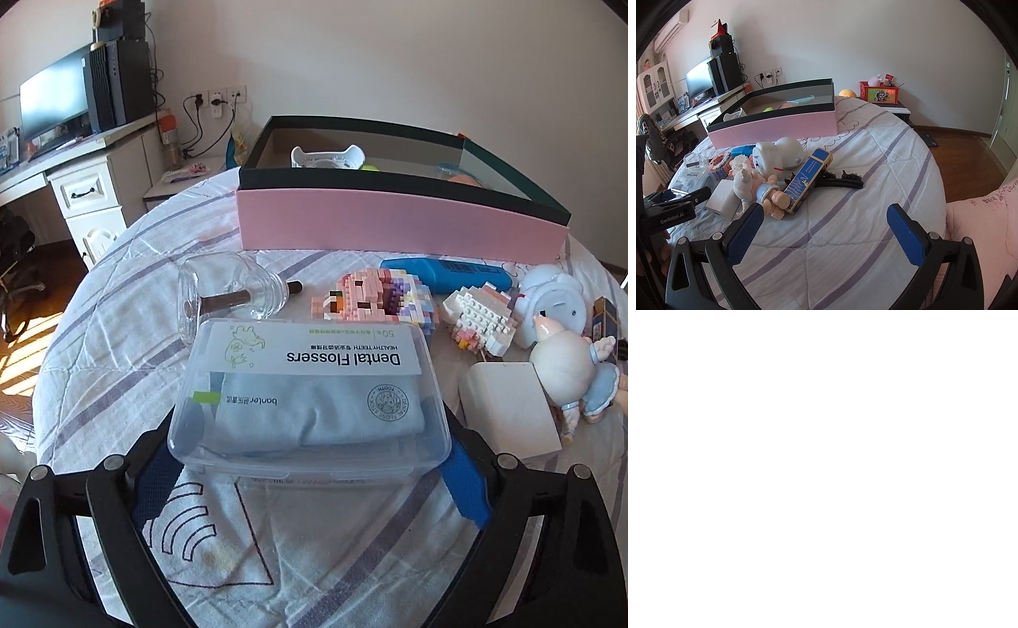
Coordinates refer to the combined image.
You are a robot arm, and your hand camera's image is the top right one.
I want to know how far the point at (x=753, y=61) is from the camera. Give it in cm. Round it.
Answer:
It's roughly 106 cm from the lens.
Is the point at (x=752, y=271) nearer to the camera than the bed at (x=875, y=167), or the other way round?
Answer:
It's the point at (x=752, y=271).
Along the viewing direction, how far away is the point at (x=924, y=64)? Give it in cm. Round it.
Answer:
It's roughly 97 cm from the lens.
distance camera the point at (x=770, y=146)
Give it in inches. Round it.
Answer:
It's about 7 in away.
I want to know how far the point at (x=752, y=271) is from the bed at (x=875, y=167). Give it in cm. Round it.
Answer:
Close to 18 cm.
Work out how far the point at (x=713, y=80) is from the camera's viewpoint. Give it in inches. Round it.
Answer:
Around 33 in.
